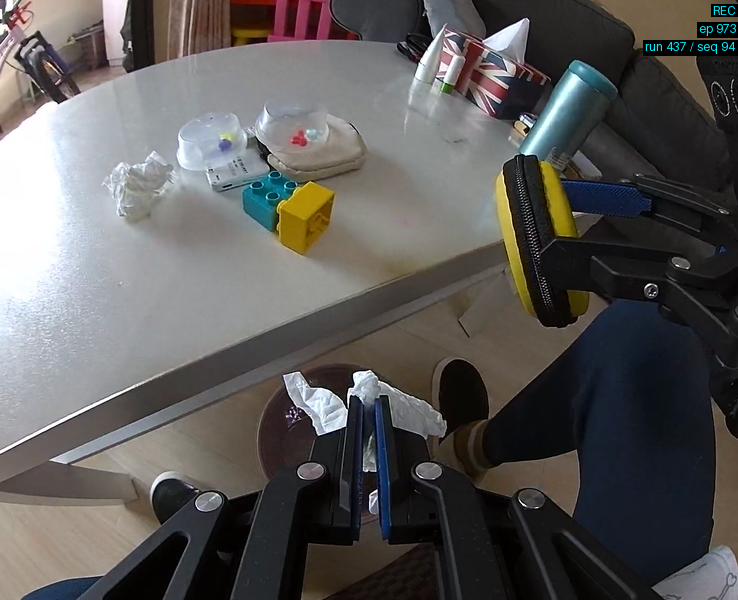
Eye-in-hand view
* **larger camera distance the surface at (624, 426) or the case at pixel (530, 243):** The surface at (624, 426)
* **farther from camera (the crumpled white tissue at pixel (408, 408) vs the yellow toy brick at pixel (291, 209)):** The yellow toy brick
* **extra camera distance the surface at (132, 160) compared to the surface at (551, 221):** 4.7 inches
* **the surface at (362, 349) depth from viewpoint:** 26.4 inches
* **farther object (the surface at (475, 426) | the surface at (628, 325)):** The surface at (475, 426)
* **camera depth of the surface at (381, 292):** 8.3 inches
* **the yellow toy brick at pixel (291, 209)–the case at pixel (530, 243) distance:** 5.1 inches
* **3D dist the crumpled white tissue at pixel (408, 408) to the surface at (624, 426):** 8.0 inches
